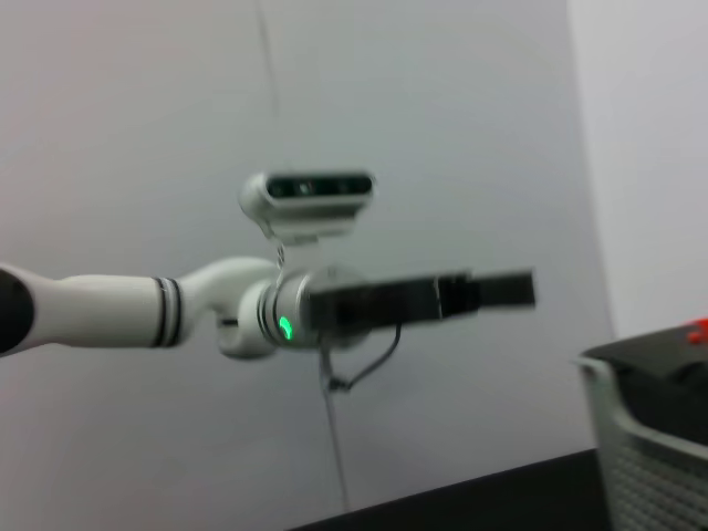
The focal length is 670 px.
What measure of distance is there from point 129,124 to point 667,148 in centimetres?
58.1

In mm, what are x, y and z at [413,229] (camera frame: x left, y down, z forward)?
(-62, -46, 804)

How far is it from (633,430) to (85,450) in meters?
0.56

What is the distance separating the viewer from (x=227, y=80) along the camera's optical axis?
76.5 centimetres

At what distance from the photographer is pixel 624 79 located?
0.77 meters

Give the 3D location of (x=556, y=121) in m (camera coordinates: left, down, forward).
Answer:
(-0.246, -0.184, 0.848)

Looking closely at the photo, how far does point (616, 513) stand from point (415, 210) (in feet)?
1.42

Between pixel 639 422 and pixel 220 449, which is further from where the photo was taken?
pixel 220 449

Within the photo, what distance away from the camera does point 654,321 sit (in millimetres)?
789

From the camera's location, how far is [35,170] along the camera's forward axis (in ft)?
2.36

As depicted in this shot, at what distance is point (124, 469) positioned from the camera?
724mm

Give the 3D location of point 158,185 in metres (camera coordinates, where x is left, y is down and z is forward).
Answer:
(0.224, -0.091, 0.746)

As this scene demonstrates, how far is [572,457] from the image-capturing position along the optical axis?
81.4cm

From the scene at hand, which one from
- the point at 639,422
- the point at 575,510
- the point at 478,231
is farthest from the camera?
the point at 478,231

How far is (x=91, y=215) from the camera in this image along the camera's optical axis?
0.73 metres

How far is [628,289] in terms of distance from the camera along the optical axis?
2.707ft

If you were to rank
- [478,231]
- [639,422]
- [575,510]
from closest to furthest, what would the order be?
[639,422] < [575,510] < [478,231]

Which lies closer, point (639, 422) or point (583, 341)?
point (639, 422)

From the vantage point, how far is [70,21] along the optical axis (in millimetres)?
731

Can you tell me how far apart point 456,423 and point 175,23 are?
0.56 meters

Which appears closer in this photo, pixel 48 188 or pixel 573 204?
pixel 48 188

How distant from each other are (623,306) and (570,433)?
0.17 metres

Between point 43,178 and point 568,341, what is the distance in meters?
0.64
